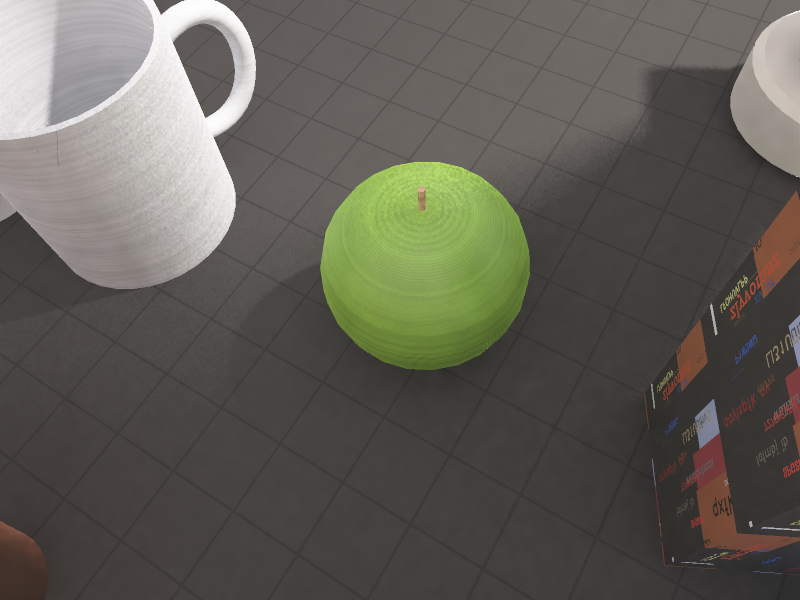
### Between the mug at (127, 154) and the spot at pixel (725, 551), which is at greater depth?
the mug at (127, 154)

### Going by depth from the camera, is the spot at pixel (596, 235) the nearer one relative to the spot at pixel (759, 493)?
no

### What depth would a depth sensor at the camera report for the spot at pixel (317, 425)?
266 mm

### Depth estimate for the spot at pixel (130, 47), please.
287 mm

